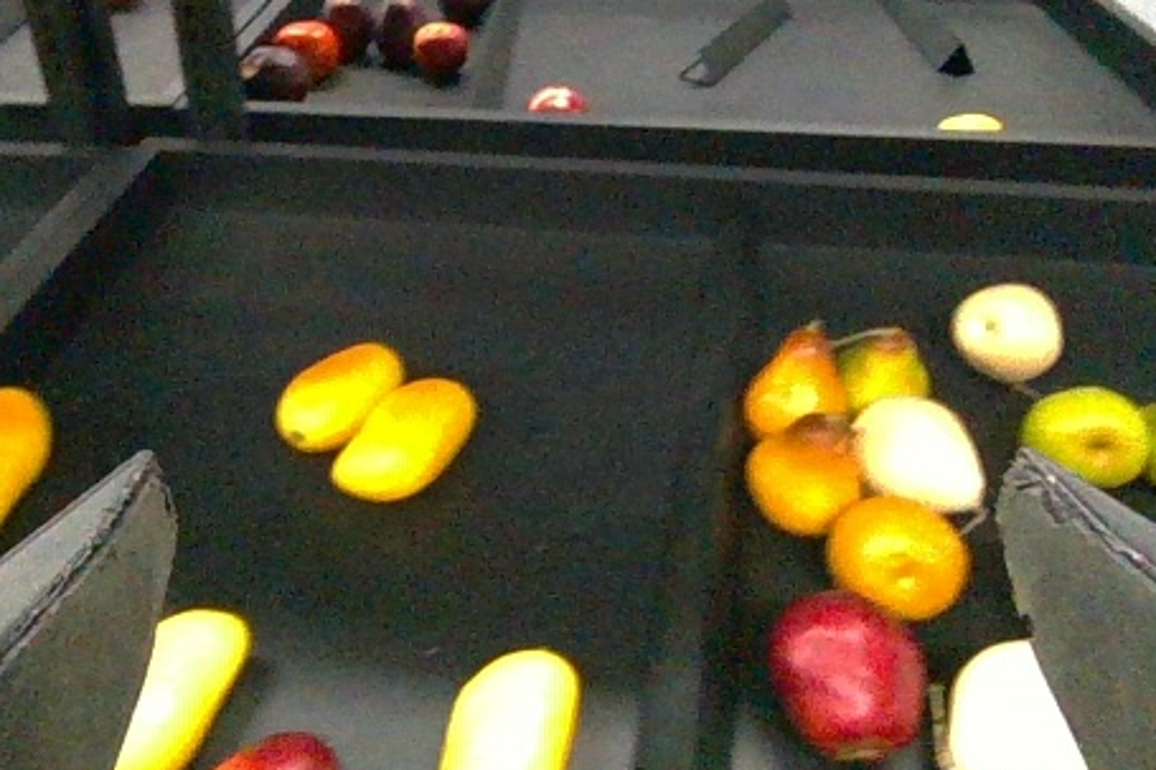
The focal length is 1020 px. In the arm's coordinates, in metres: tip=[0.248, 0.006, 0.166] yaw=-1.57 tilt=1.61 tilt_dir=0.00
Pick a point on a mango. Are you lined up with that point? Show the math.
Mango: pixel (504, 748)
Where the gripper would land, going straight down: below the image
Error right in the image: about -0.006 m
Error up in the image: about 0.243 m
Image right, in the arm's axes = (cos(yaw), sin(yaw)) = (cos(-1.57), sin(-1.57)) = (0.001, -1.000)
Image up, in the arm's axes = (-sin(yaw), cos(yaw)) = (1.000, 0.001)
Move = error right * image right + error up * image up = -0.006 * (0.001, -1.000) + 0.243 * (1.000, 0.001) = (0.243, 0.006) m
Goal = tip + move = (0.248, 0.006) + (0.243, 0.006) = (0.491, 0.012) m
Distance to move = sqrt(0.243^2 + 0.006^2) = 0.243 m
Lined up (within 0.02 m)? 0.243 >= 0.02, so no
